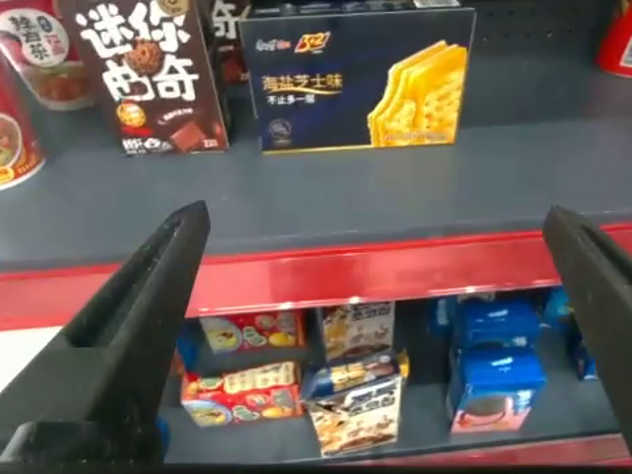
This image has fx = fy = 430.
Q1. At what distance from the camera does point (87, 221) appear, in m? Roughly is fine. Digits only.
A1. 0.28

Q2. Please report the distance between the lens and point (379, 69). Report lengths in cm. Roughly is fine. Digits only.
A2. 29

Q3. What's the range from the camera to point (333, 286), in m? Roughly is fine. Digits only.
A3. 0.27

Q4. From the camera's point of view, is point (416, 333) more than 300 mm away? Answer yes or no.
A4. Yes.

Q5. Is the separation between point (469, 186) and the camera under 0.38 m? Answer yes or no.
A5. Yes.

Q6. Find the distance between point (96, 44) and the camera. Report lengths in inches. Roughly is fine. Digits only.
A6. 11

